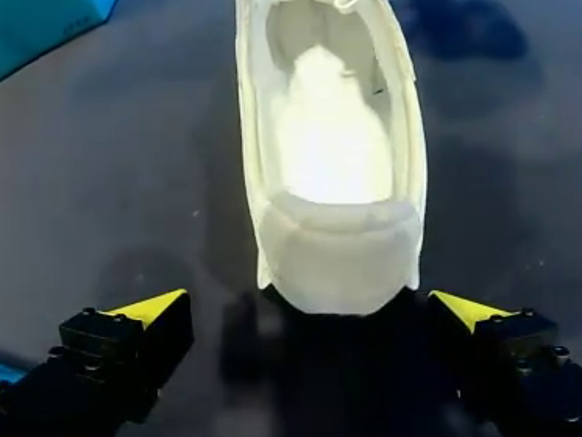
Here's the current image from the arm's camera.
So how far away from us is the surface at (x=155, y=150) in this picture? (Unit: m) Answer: About 0.240 m from the camera.
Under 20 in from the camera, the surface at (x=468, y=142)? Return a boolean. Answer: true
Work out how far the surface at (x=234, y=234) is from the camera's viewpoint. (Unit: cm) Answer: Depth: 20.9 cm.
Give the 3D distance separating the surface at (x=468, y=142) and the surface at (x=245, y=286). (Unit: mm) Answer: They're about 177 mm apart.
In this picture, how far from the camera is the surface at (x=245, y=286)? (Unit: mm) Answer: I'd estimate 198 mm.
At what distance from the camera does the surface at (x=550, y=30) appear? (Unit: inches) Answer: Around 8.7 in.
